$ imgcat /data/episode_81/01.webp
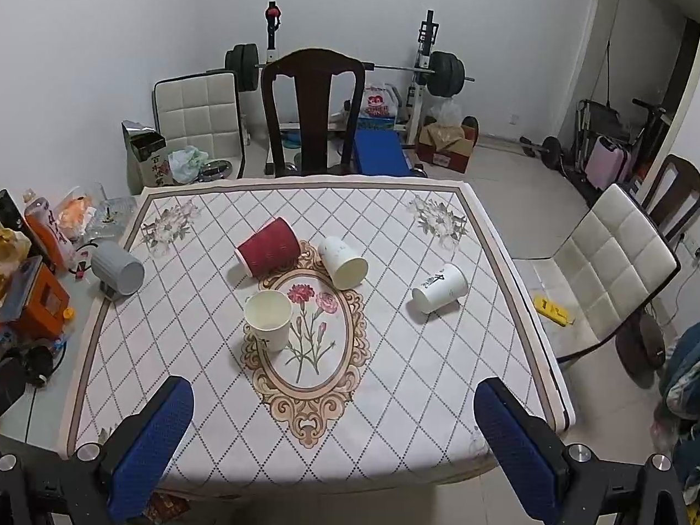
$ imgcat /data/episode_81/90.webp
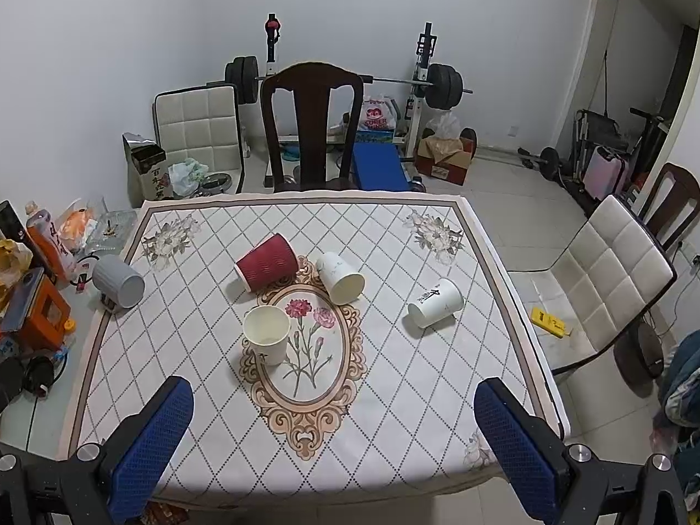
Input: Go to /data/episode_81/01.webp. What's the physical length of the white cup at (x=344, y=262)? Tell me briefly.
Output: The length of the white cup at (x=344, y=262) is about 10.4 centimeters.
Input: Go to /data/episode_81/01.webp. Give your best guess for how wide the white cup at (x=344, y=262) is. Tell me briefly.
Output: To fit around the white cup at (x=344, y=262), the fingers should spread 6.4 centimeters.
